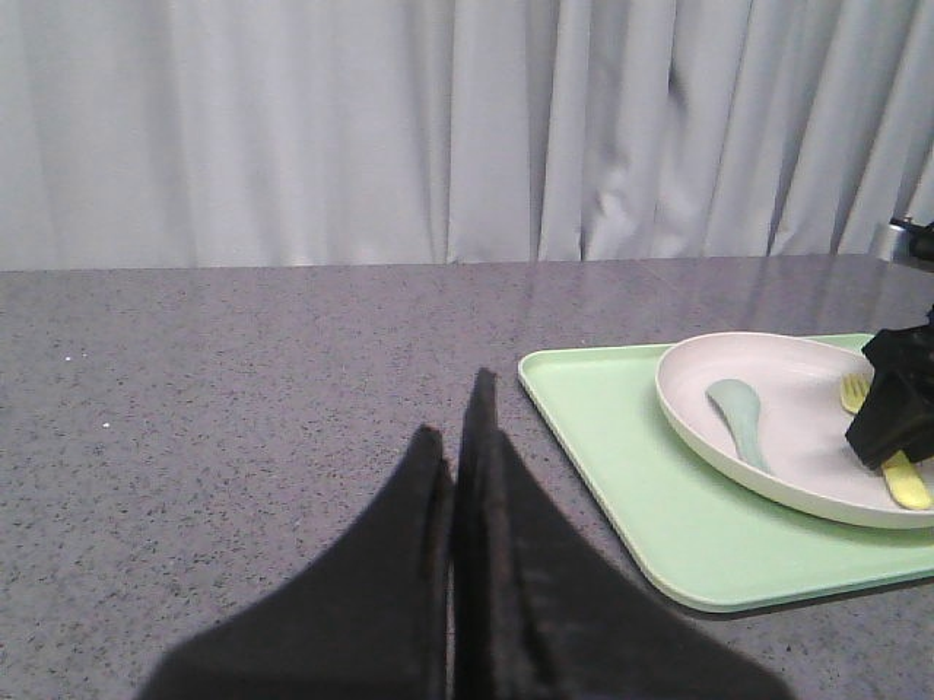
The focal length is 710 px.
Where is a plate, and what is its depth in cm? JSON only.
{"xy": [819, 477], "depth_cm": 47.3}
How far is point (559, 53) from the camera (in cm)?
73.4
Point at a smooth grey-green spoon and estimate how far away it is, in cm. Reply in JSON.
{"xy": [734, 397], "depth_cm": 53.0}
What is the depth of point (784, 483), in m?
0.418
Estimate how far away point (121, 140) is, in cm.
65.8
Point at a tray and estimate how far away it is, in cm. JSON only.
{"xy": [724, 550], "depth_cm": 40.7}
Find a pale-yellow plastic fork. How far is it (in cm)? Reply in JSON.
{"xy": [907, 487], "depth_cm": 45.8}
